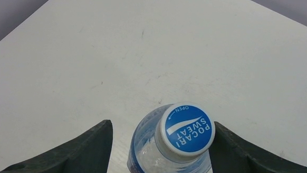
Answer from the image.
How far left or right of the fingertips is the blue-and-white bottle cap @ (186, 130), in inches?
right by 0.6
